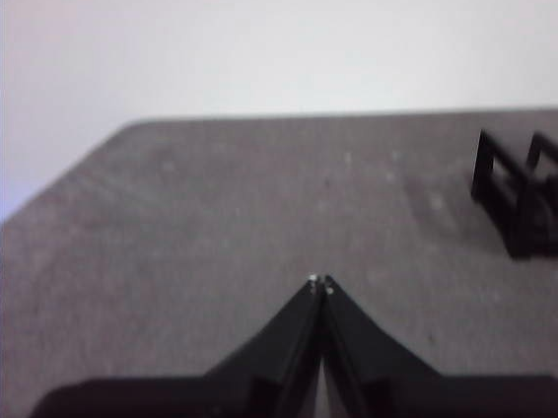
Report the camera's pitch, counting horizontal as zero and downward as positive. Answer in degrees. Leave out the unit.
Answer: 29
